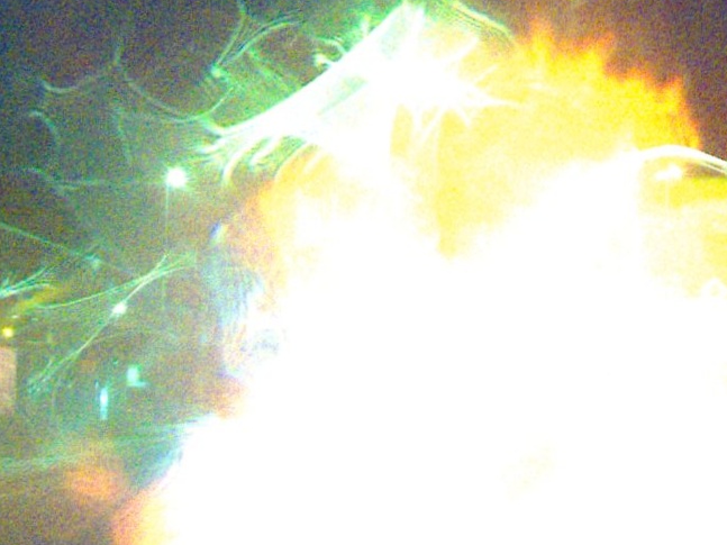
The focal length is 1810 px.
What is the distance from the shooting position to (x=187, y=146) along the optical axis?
50.9ft

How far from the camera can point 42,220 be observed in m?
64.1

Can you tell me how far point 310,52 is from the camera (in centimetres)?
2382

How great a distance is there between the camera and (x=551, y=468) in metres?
5.58

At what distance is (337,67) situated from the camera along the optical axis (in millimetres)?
23773

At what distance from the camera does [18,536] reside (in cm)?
1778
